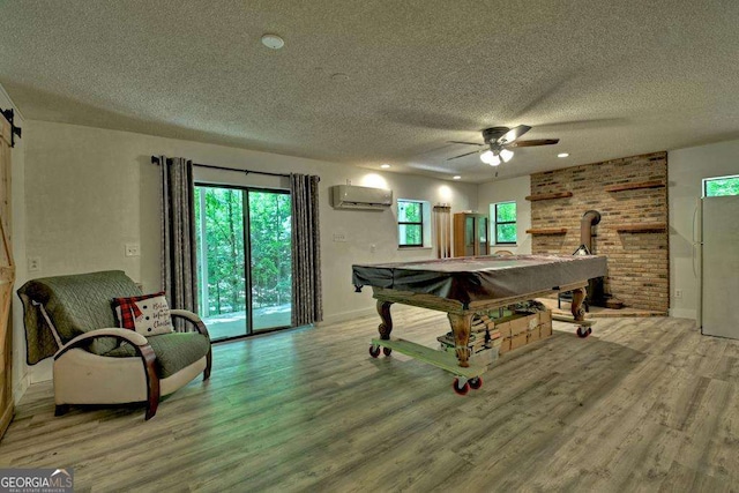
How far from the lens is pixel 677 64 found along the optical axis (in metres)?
2.38

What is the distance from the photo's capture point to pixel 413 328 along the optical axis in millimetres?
4672

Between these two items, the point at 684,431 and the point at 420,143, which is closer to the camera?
the point at 684,431

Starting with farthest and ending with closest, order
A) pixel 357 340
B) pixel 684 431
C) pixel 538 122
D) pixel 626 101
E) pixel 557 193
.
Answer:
pixel 557 193 → pixel 357 340 → pixel 538 122 → pixel 626 101 → pixel 684 431

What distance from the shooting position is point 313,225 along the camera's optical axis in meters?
4.88

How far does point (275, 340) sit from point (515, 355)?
288 centimetres

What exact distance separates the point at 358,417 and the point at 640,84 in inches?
133

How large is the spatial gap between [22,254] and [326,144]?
317 centimetres

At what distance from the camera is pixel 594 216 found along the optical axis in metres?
5.73

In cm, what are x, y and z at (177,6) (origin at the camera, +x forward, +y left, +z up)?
(172, 99, 123)

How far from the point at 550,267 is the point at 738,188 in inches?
140

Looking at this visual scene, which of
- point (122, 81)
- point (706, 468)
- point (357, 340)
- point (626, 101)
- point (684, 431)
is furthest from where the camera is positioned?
point (357, 340)

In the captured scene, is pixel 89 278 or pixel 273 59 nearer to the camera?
pixel 273 59

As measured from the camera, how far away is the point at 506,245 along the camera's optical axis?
7215mm

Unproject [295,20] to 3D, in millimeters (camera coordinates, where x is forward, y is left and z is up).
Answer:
(1861, 413, 1255)

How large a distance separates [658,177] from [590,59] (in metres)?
4.01

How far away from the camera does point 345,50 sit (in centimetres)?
217

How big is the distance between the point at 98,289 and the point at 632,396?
4.39m

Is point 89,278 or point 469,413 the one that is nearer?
point 469,413

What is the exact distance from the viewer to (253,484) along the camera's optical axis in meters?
1.73

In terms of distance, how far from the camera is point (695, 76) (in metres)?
2.59

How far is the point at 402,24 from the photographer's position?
1910mm

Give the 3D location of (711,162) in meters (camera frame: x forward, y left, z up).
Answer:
(4.62, -4.72, 1.16)
